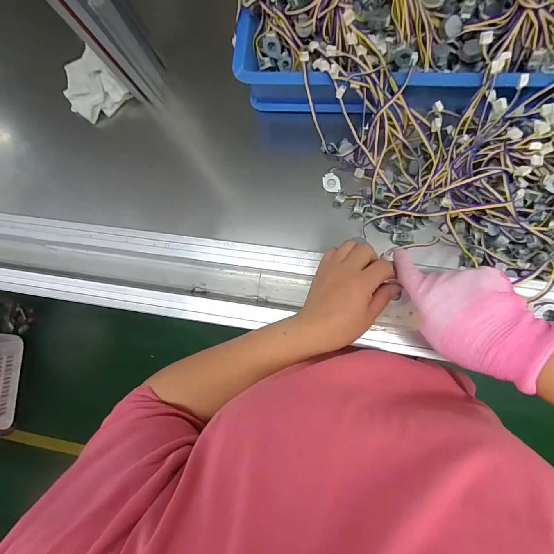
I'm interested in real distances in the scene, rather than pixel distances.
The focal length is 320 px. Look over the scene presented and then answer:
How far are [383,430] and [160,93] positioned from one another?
617 mm

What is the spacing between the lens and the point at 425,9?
0.41 meters

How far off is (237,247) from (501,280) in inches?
10.53

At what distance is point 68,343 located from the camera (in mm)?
1588

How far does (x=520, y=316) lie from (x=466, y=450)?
0.358ft

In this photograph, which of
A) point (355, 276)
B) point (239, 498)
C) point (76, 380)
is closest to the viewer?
point (239, 498)

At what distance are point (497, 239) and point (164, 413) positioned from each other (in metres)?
0.46

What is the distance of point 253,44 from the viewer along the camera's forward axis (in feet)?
1.51

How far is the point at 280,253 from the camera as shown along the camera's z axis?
1.268ft

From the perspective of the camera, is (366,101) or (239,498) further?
(366,101)

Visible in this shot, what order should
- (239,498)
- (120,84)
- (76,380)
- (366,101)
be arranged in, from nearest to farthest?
1. (239,498)
2. (366,101)
3. (120,84)
4. (76,380)

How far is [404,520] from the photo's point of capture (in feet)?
0.59

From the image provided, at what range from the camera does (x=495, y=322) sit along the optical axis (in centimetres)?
24.8

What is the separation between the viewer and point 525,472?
205 millimetres

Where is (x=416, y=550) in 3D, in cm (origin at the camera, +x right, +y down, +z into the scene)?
(7.2, 14.2, 16.9)

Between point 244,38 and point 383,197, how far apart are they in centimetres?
29.4

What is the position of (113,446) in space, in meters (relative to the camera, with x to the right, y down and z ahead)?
(-0.119, 0.123, 0.235)

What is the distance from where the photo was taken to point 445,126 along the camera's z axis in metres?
0.42

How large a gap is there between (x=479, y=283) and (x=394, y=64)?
343 millimetres

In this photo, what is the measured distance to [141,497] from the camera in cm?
19.0

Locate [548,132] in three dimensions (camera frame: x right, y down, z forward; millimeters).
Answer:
(327, -174, 391)

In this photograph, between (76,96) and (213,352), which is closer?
(213,352)

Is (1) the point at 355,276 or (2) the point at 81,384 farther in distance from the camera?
(2) the point at 81,384
